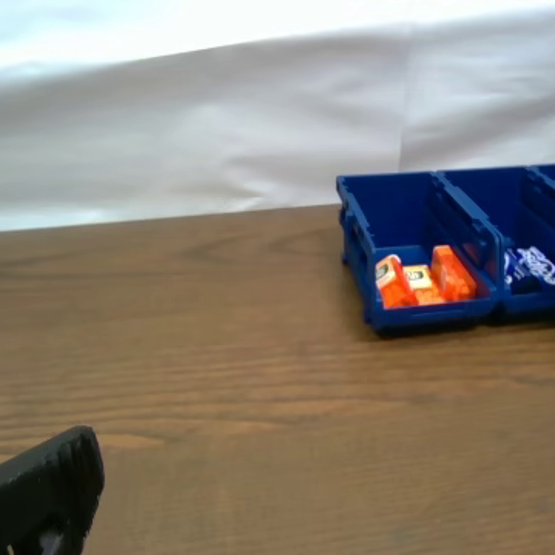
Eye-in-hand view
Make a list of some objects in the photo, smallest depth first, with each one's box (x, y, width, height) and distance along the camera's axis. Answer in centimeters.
- orange snack packet: [432, 245, 44, 57]; 40.6 cm
- orange snack packet: [376, 254, 40, 54]; 41.8 cm
- orange snack packet: [404, 265, 42, 40]; 42.9 cm
- blue plastic bin: [338, 173, 163, 158]; 50.7 cm

